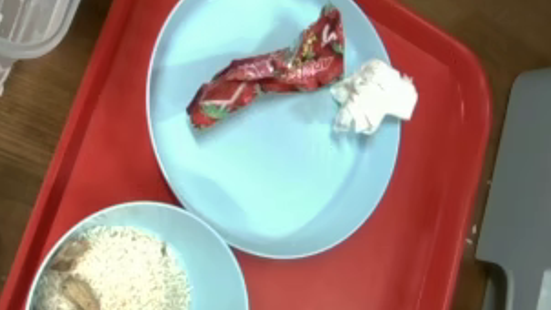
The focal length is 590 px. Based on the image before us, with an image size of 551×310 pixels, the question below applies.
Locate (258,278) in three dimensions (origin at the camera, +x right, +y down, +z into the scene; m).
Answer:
(-0.012, 0.078, 0.378)

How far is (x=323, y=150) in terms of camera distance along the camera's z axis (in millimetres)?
409

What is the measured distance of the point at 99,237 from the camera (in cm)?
31.0

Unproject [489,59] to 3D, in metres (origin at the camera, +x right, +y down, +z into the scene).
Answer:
(0.168, -0.077, 0.519)

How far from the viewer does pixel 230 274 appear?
318 millimetres

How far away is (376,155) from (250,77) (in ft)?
0.362

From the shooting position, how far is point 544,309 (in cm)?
43.9

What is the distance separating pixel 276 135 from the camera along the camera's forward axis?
0.388 metres

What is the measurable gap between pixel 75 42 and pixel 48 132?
0.054 meters

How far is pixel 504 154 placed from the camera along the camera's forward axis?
508 mm

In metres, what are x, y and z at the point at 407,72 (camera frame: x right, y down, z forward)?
(0.094, -0.061, 0.463)

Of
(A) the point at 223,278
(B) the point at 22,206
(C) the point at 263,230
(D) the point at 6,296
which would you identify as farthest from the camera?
(C) the point at 263,230

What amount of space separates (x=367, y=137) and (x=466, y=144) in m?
0.100

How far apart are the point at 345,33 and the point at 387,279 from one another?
0.568ft

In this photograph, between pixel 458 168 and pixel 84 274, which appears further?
pixel 458 168

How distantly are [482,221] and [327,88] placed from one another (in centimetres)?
17.9

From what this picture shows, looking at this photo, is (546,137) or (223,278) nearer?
(223,278)

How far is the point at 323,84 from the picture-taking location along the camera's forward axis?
1.327 ft

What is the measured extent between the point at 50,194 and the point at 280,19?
0.188 m

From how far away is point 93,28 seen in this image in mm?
331

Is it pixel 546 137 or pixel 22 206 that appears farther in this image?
pixel 546 137

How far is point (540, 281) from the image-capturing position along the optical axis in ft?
1.460

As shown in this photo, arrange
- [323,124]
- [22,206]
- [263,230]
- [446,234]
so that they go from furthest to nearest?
[446,234], [323,124], [263,230], [22,206]
